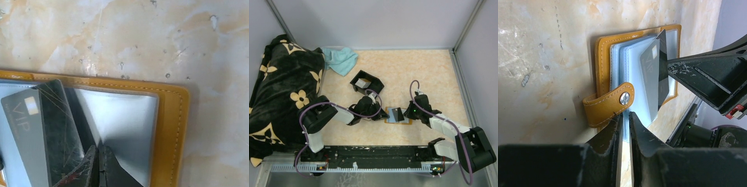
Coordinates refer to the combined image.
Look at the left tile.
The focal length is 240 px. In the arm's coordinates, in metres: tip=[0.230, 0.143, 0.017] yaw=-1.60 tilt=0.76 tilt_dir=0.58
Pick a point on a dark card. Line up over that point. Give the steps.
Dark card: at (32, 132)
Spot straight below the gripper: (106, 146)
Offset right in the image ≈ -0.045 m
Offset up in the image ≈ 0.008 m
Image right, in the arm's axes = (cos(yaw), sin(yaw)) = (cos(-1.60), sin(-1.60)) = (-0.029, -1.000)
Image up, in the arm's axes = (-sin(yaw), cos(yaw)) = (1.000, -0.029)
Move = offset right × image right + offset up × image up = -0.045 × (-0.029, -1.000) + 0.008 × (1.000, -0.029) = (0.009, 0.045) m
New position = tip + move = (0.230, 0.143) + (0.009, 0.045) = (0.239, 0.188) m
Distance to move = √(0.009² + 0.045²) = 0.046 m
Lined up before moving (within 0.02 m)? 0.046 ≥ 0.02, so no
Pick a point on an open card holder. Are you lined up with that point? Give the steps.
Open card holder: at (172, 132)
Spot straight below the gripper: (106, 146)
Offset right in the image ≈ 0.042 m
Offset up in the image ≈ 0.017 m
Image right, in the arm's axes = (cos(yaw), sin(yaw)) = (cos(-1.60), sin(-1.60)) = (-0.029, -1.000)
Image up, in the arm's axes = (-sin(yaw), cos(yaw)) = (1.000, -0.029)
Move = offset right × image right + offset up × image up = 0.042 × (-0.029, -1.000) + 0.017 × (1.000, -0.029) = (0.016, -0.042) m
New position = tip + move = (0.230, 0.143) + (0.016, -0.042) = (0.246, 0.101) m
Distance to move = √(0.016² + (-0.042)²) = 0.045 m
Lined up (within 0.02 m)? 0.045 ≥ 0.02, so no
